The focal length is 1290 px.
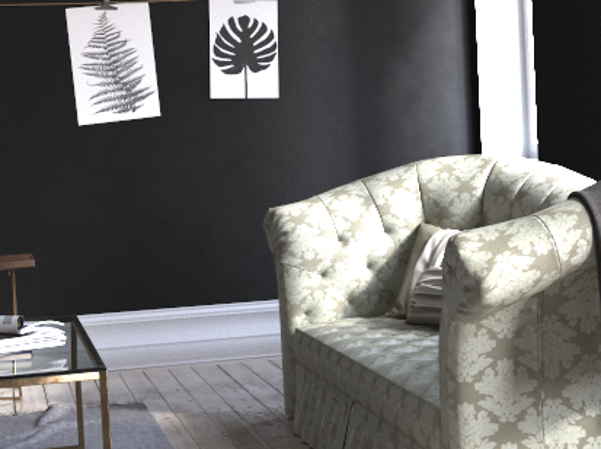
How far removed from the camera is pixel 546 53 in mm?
6796

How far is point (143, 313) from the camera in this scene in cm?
745

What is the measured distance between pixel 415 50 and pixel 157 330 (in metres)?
2.27

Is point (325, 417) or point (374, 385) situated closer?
point (374, 385)

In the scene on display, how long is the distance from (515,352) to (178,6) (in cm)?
438

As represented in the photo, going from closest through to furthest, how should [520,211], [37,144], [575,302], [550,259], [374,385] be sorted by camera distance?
1. [550,259]
2. [575,302]
3. [374,385]
4. [520,211]
5. [37,144]

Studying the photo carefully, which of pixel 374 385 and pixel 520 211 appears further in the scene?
pixel 520 211

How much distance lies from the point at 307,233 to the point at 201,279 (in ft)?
6.20

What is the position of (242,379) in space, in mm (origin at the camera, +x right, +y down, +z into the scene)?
(-306, 824, 6850)

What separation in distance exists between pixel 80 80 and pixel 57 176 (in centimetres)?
56

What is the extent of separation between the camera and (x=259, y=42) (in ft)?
24.7

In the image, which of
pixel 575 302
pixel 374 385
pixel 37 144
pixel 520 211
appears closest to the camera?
pixel 575 302

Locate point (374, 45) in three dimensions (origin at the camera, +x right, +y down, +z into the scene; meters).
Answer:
(0.45, -1.07, 7.71)

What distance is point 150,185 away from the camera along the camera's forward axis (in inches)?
293

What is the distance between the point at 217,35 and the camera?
7.47 metres

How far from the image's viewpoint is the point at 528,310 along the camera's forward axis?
3.55 meters

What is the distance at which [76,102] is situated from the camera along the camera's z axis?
7.32m

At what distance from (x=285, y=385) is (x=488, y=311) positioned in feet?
8.15

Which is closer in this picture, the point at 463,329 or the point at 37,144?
the point at 463,329

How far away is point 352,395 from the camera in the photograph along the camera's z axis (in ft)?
15.4

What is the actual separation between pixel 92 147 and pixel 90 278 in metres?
0.74

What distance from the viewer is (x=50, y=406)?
20.3 feet

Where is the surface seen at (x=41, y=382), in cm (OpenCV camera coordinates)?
(-77, 47, 386)
